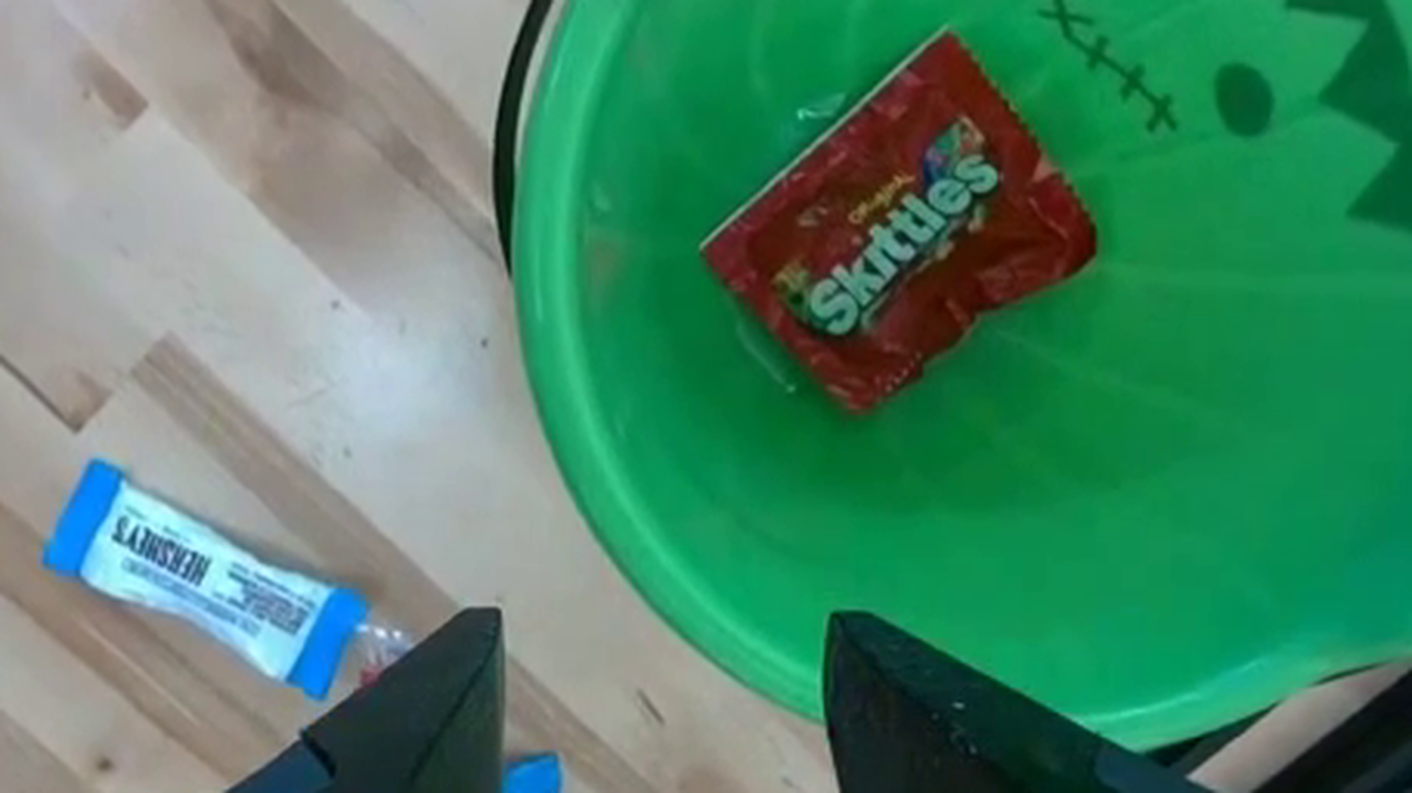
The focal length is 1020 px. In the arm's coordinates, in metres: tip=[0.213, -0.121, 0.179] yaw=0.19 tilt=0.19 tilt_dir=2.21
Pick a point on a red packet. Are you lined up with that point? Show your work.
Red packet: at (921, 224)
Where the gripper would land: (690, 545)
Error right in the image ≈ 0.059 m
Error up in the image ≈ 0.060 m
Image right, in the arm's axes = (cos(yaw), sin(yaw)) = (cos(0.19), sin(0.19)) = (0.982, 0.189)
Image up, in the arm's axes = (-sin(yaw), cos(yaw)) = (-0.189, 0.982)
Move = error right * image right + error up * image up = 0.059 * (0.982, 0.189) + 0.060 * (-0.189, 0.982) = (0.047, 0.070) m
New position = tip + move = (0.213, -0.121) + (0.047, 0.070) = (0.260, -0.051) m
Distance to move = sqrt(0.047^2 + 0.070^2) = 0.084 m
Lined up (within 0.02 m)? 0.084 >= 0.02, so no
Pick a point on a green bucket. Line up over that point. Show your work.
Green bucket: at (1175, 503)
Where the gripper would land: (690, 545)
Error right in the image ≈ 0.102 m
Error up in the image ≈ -0.001 m
Image right, in the arm's axes = (cos(yaw), sin(yaw)) = (cos(0.19), sin(0.19)) = (0.982, 0.189)
Image up, in the arm's axes = (-sin(yaw), cos(yaw)) = (-0.189, 0.982)
Move = error right * image right + error up * image up = 0.102 * (0.982, 0.189) + (-0.001) * (-0.189, 0.982) = (0.100, 0.018) m
New position = tip + move = (0.213, -0.121) + (0.100, 0.018) = (0.313, -0.103) m
Distance to move = sqrt(0.100^2 + 0.018^2) = 0.102 m
Lined up before the move (within 0.02 m)? 0.102 >= 0.02, so no
